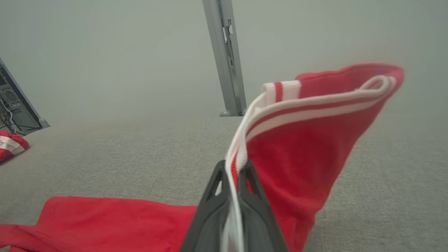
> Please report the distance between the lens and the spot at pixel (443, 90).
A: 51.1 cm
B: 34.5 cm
A
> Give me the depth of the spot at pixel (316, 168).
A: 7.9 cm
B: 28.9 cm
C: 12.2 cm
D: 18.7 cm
C
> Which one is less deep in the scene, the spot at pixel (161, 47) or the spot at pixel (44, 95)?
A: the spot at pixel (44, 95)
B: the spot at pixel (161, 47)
B
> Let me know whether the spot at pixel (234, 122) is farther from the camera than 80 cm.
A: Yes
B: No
B
